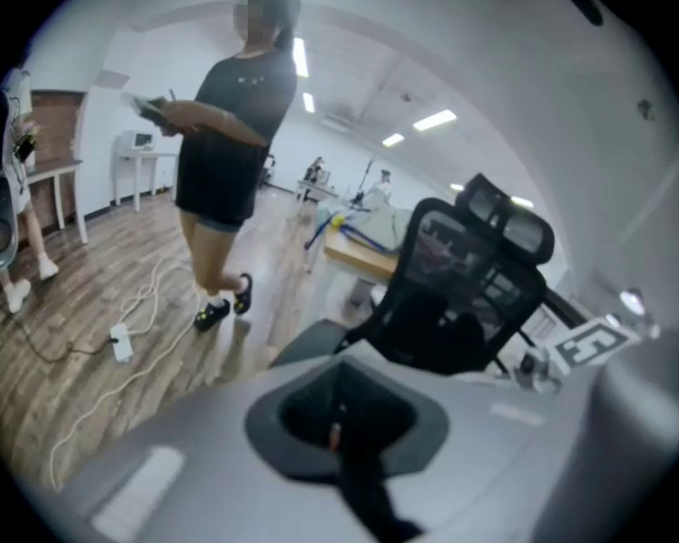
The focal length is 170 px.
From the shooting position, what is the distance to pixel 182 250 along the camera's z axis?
3.973ft

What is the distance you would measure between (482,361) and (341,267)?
21.81 inches

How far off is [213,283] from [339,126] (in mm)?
5964

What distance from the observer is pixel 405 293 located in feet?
1.547

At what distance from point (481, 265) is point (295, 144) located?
241.92 inches

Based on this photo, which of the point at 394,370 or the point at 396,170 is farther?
the point at 396,170

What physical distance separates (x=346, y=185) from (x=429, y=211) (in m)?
5.385

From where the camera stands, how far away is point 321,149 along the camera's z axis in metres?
4.731

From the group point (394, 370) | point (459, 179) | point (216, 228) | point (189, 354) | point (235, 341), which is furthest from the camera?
point (459, 179)

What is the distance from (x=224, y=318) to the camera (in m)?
0.911

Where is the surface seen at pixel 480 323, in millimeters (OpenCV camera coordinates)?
(426, 158, 411)

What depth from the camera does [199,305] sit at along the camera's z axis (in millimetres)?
891

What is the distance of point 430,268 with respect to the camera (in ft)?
1.472

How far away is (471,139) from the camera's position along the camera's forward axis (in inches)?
94.48

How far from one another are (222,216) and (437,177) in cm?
627.0

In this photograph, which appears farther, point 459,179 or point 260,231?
point 459,179

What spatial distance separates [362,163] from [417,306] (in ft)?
18.759

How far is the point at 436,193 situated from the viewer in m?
5.400

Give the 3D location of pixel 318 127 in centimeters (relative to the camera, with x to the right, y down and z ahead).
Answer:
(-68.3, -459.5, 442.8)

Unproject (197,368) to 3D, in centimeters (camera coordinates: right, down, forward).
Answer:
(-68.4, 46.8, 60.1)

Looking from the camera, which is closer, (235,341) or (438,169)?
(235,341)

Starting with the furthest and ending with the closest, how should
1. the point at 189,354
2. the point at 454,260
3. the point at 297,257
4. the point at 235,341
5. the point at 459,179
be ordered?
the point at 459,179
the point at 297,257
the point at 235,341
the point at 189,354
the point at 454,260

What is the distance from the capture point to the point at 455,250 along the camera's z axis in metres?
0.426
